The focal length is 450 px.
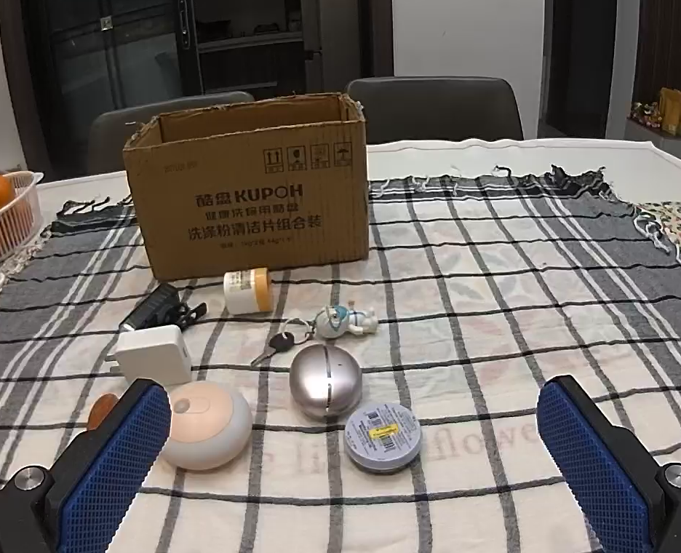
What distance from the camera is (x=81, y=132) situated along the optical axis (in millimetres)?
1633

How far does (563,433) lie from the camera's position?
9.0cm

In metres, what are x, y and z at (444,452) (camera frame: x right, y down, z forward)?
(0.068, 0.117, 0.276)

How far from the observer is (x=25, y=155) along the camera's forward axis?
60.47 inches

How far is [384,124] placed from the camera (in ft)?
2.759

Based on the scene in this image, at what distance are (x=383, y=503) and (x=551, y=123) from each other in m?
3.934

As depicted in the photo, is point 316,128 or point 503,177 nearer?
point 316,128

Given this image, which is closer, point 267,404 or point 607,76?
point 267,404

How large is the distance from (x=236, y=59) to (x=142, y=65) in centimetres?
183.3

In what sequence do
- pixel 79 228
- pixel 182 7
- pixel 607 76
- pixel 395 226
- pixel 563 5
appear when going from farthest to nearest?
pixel 563 5, pixel 607 76, pixel 182 7, pixel 79 228, pixel 395 226

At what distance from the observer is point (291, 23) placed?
10.722 ft

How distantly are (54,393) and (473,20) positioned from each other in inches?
64.41

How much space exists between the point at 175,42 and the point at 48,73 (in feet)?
2.017

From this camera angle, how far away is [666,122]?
6.722 feet

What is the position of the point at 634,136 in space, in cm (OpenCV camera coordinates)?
(183.7, -85.6, 227.2)

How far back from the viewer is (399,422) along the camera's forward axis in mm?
279

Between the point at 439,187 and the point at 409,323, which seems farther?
the point at 439,187

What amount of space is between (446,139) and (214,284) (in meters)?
0.593

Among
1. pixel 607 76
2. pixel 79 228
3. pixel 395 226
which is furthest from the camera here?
pixel 607 76

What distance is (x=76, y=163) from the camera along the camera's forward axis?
1705mm

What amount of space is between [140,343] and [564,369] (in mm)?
332

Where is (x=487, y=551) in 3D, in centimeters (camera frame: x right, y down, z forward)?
(8.2, 15.9, 21.3)

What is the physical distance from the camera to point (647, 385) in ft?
0.962
